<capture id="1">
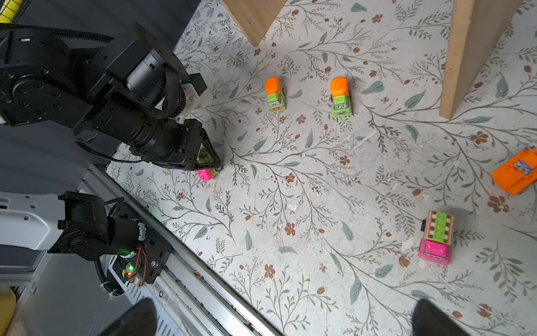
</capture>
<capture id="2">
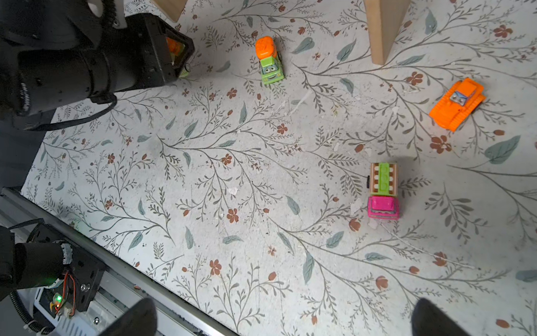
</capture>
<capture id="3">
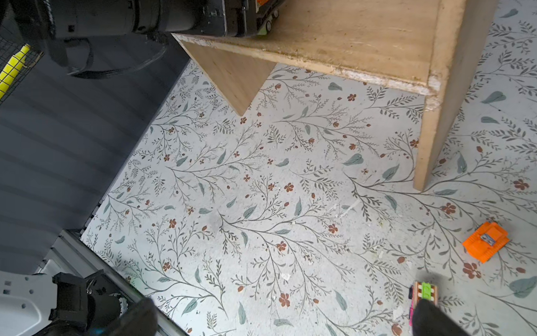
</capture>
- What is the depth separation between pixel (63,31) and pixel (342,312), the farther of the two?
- roughly 0.185 m
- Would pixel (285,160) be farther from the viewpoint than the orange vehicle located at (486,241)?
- yep
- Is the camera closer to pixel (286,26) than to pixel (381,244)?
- yep
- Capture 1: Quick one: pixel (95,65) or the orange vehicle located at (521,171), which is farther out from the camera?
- pixel (95,65)
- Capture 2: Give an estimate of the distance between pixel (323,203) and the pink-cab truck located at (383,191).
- roughly 0.073 m
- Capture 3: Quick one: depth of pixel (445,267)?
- roughly 0.317 m
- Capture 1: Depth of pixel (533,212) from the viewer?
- roughly 0.250 m
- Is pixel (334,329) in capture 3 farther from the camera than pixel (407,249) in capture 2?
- yep
